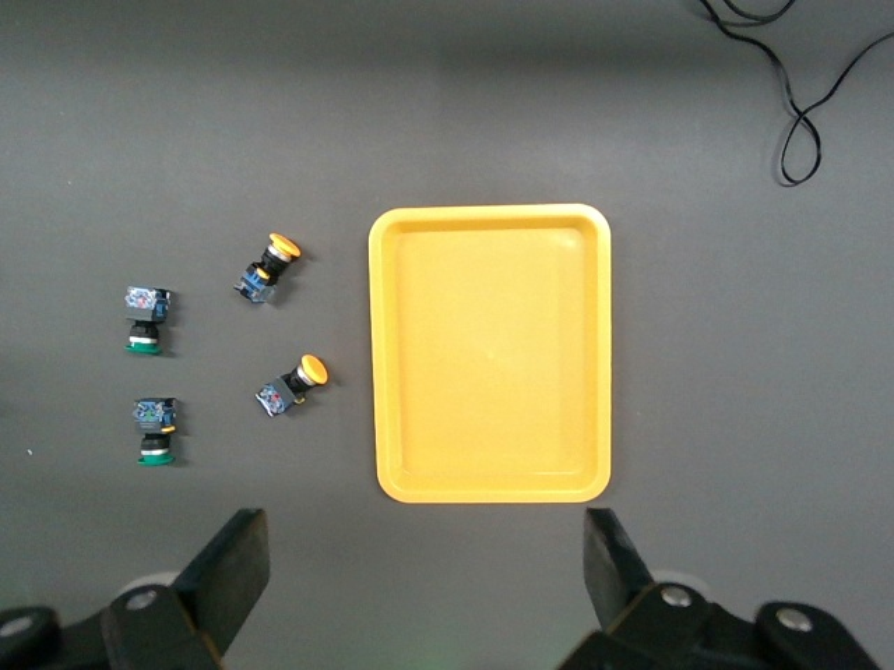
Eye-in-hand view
If every pixel's y were replaced by height minus y, which side would the yellow button @ column 312, row 366 land on, right or left?
Left
To hold on to the yellow button @ column 312, row 366 with a single half-width crop, which side should I cut away, left or right?
Right
